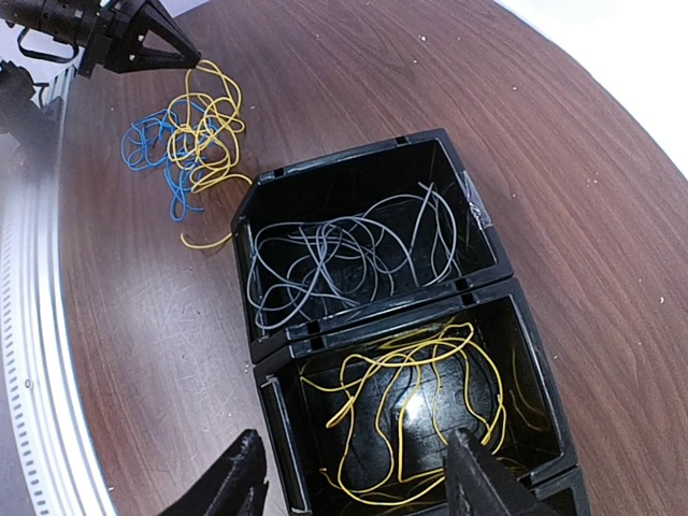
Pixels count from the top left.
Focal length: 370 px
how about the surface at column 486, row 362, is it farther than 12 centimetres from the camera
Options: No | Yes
Yes
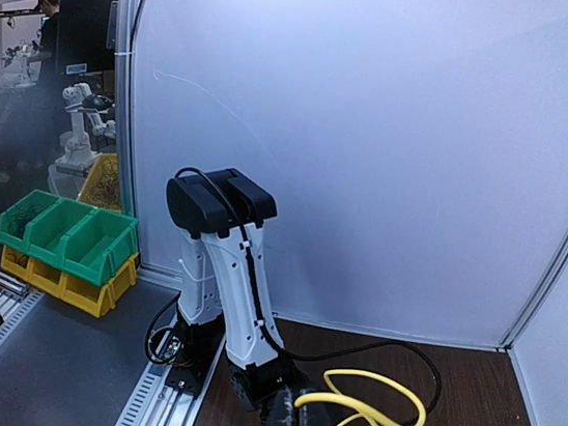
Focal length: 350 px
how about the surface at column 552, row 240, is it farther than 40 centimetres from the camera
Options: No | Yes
Yes
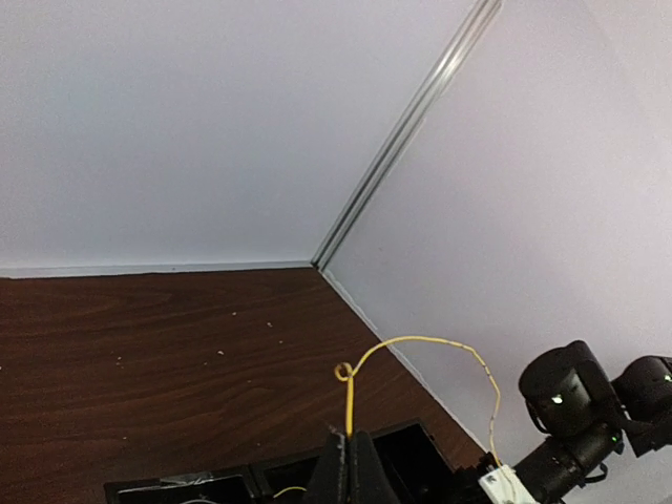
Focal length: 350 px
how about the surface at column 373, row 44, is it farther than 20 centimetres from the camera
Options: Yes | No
Yes
